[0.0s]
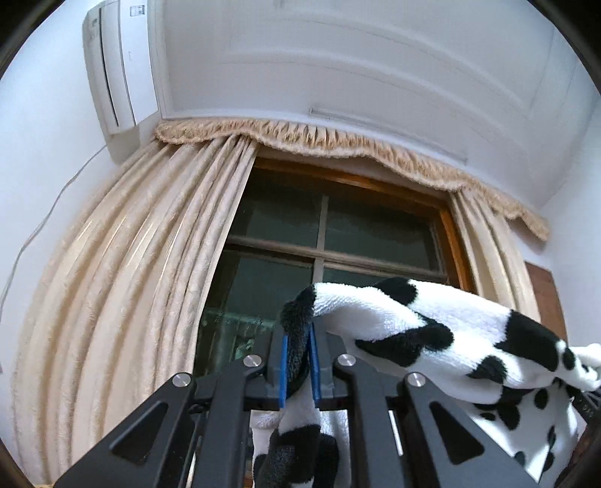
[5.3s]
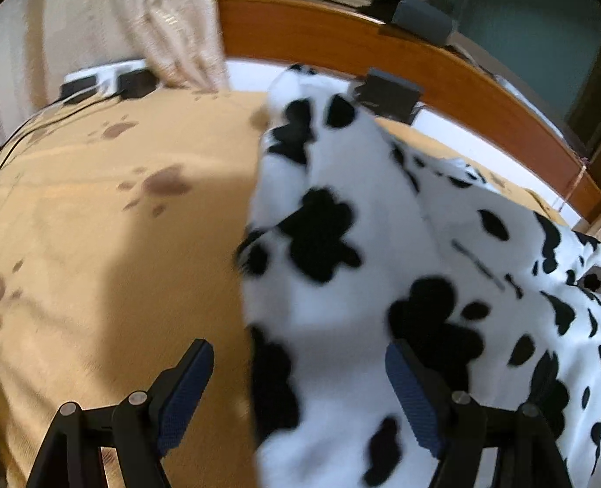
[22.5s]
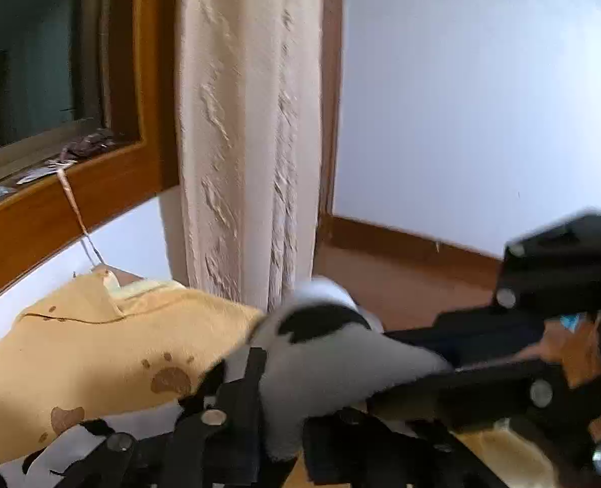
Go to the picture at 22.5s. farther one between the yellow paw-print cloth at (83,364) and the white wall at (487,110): the white wall
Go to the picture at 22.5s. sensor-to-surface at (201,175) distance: 59.1 cm
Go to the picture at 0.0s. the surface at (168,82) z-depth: 110.6 cm
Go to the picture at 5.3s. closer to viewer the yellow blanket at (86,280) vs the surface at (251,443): the surface at (251,443)
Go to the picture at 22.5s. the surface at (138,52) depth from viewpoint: 42.5 cm
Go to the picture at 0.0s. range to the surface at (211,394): 6.1 cm
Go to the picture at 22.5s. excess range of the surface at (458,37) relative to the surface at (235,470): 125.4 cm
